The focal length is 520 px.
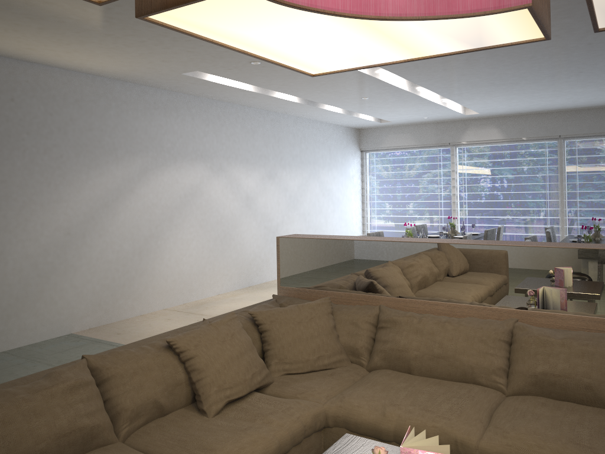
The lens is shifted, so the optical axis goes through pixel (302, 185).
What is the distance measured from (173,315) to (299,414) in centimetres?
371

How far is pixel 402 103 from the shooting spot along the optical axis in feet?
24.0

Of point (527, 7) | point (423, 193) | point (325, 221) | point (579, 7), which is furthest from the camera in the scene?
point (423, 193)

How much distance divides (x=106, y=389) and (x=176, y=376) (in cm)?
30

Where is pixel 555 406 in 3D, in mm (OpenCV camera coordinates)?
(1039, 905, 2144)

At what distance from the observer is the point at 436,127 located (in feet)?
30.9

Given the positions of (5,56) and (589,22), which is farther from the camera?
(5,56)

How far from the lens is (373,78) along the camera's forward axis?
18.4 feet

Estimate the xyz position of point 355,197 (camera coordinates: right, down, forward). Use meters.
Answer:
(1.03, 0.23, 10.06)

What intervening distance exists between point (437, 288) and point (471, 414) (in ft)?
2.75

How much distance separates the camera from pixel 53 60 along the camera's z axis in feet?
15.1

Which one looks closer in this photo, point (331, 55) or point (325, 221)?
point (331, 55)

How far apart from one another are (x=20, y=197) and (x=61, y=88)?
3.58 ft

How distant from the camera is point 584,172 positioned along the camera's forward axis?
8312 millimetres

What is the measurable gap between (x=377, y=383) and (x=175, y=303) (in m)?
4.11

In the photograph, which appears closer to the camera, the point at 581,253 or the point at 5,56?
the point at 581,253

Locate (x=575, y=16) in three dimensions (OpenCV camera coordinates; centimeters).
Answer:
(194, -120, 371)

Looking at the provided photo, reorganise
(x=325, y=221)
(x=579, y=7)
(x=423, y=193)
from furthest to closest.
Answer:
1. (x=423, y=193)
2. (x=325, y=221)
3. (x=579, y=7)

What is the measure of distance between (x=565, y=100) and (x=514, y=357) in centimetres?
602

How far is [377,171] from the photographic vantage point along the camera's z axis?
1022 centimetres

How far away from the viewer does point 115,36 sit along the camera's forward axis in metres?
3.95

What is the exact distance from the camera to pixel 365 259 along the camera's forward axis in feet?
10.1

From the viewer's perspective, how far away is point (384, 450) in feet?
5.09
